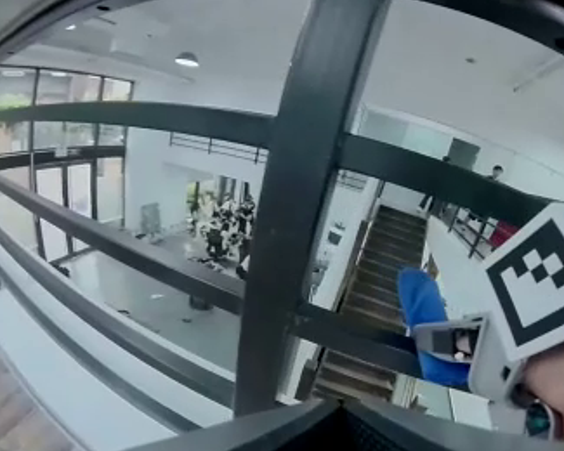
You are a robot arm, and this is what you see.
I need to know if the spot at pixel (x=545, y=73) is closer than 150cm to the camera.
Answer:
no
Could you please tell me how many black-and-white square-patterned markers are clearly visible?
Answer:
There is one black-and-white patterned marker.
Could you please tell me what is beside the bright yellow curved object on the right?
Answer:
The curved object is blue, not yellow; a pale grey object is beside it.
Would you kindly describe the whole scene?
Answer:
The view looks through dark railings from an upper level into a bright, white-walled interior. A staircase and tall windows can be seen beyond the bars, with an open floor below. Some objects, including a patterned marker, are close to the camera on the right.
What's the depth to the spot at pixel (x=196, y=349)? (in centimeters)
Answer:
425cm
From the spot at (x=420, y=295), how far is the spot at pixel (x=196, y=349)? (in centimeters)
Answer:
479cm
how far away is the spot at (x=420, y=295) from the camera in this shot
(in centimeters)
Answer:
25cm
